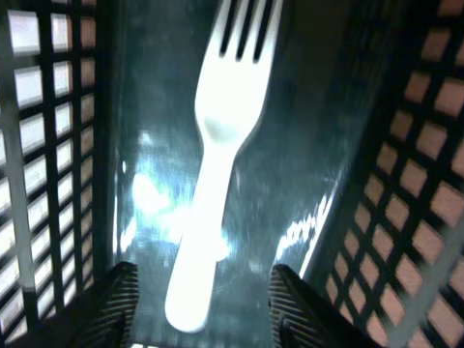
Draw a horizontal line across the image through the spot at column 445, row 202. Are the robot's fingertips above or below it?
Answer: In the image, the robot's fingertips are below the spot at column 445, row 202.
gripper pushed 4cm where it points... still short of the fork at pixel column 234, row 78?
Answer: Yes
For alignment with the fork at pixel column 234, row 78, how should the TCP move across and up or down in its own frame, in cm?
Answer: Go 1.2cm to the right and 5.4cm up.
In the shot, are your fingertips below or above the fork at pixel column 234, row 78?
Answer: In the shot, the fingertips are below the fork at pixel column 234, row 78.
